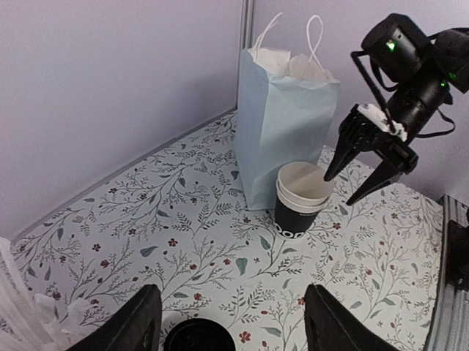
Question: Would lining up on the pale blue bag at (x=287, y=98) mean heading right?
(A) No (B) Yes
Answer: (B)

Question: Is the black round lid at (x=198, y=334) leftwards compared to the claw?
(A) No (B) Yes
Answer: (B)

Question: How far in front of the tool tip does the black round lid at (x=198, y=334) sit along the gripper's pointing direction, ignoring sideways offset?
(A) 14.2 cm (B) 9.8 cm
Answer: (B)

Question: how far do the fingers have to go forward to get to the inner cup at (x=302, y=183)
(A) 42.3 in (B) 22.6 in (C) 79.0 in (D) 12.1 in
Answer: (D)

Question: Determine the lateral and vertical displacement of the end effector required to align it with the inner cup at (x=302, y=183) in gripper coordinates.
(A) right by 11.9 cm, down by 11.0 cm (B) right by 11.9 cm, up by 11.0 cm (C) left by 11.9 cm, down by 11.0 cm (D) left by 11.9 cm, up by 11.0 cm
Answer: (A)

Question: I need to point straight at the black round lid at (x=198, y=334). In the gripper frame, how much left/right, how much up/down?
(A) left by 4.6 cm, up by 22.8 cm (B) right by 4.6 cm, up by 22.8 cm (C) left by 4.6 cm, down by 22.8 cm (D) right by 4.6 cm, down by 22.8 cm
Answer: (C)

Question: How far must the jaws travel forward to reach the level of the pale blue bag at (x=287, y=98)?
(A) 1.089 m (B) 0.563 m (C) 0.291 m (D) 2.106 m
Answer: (C)

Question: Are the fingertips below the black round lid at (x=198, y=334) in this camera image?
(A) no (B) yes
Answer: (A)

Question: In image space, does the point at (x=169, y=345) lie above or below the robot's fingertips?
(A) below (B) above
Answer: (A)

